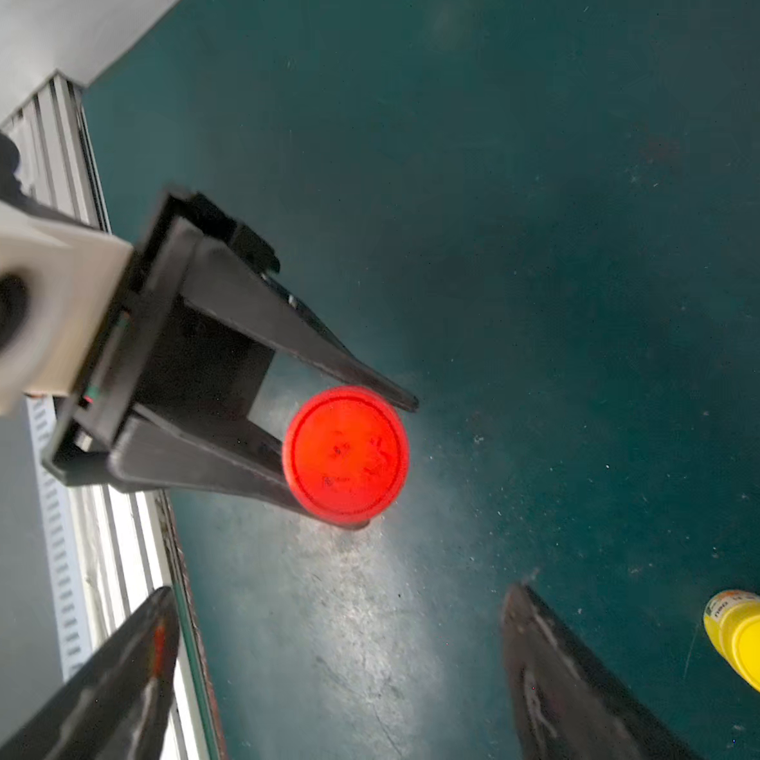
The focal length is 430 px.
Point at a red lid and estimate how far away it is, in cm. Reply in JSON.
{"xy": [347, 447], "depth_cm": 11.2}
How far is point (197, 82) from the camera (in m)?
0.449
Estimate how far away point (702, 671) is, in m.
0.224
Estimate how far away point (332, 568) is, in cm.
30.8
